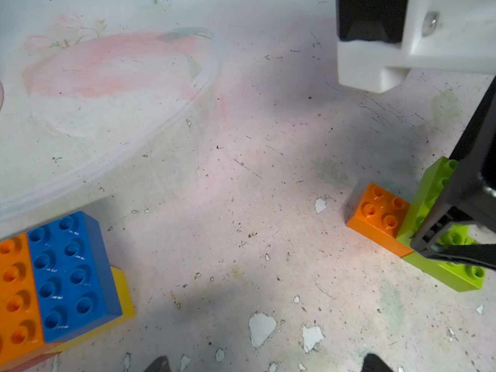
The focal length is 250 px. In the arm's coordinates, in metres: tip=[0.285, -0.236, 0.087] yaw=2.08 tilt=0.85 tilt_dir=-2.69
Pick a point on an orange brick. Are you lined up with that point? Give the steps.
Orange brick: at (381, 210)
Where the gripper would land, going straight down: (258, 342)
Error right in the picture ~ 0.087 m
Error up in the picture ~ 0.083 m
Picture right, in the arm's axes = (cos(yaw), sin(yaw)) = (cos(2.08), sin(2.08)) = (-0.487, 0.873)
Picture up, in the arm's axes = (-sin(yaw), cos(yaw)) = (-0.873, -0.487)
Move = error right * picture right + error up * picture up = 0.087 * (-0.487, 0.873) + 0.083 * (-0.873, -0.487) = (-0.115, 0.036) m
Target = tip + move = (0.285, -0.236) + (-0.115, 0.036) = (0.170, -0.200) m
Length of the move = sqrt((-0.115)**2 + 0.036**2) = 0.121 m
Lined up (within 0.02 m)? 0.121 >= 0.02, so no
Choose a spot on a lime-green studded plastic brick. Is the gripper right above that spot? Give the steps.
Lime-green studded plastic brick: at (460, 276)
Where the gripper would land, going straight down: (258, 342)
Error right in the picture ~ 0.139 m
Error up in the picture ~ 0.039 m
Picture right, in the arm's axes = (cos(yaw), sin(yaw)) = (cos(2.08), sin(2.08)) = (-0.487, 0.873)
Picture up, in the arm's axes = (-sin(yaw), cos(yaw)) = (-0.873, -0.487)
Move = error right * picture right + error up * picture up = 0.139 * (-0.487, 0.873) + 0.039 * (-0.873, -0.487) = (-0.102, 0.102) m
Target = tip + move = (0.285, -0.236) + (-0.102, 0.102) = (0.183, -0.134) m
Length of the move = sqrt((-0.102)**2 + 0.102**2) = 0.144 m
Lined up (within 0.02 m)? 0.144 >= 0.02, so no
